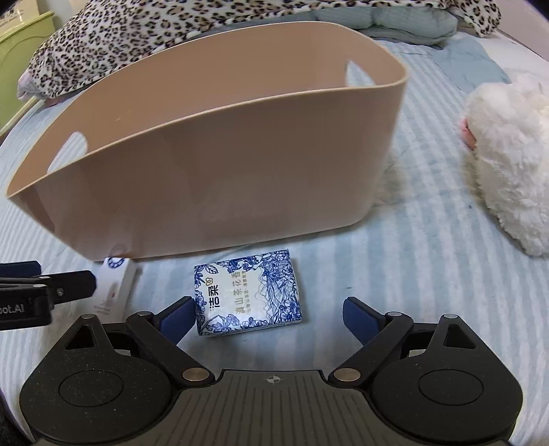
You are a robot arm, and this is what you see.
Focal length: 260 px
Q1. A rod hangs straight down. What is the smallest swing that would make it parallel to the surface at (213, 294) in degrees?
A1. 83 degrees

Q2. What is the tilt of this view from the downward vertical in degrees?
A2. 34 degrees

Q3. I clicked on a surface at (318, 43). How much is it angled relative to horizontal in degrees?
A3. 81 degrees

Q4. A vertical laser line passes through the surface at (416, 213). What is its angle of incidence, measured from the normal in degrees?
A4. 0 degrees

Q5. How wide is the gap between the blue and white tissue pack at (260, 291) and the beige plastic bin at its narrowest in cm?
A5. 2.5 cm

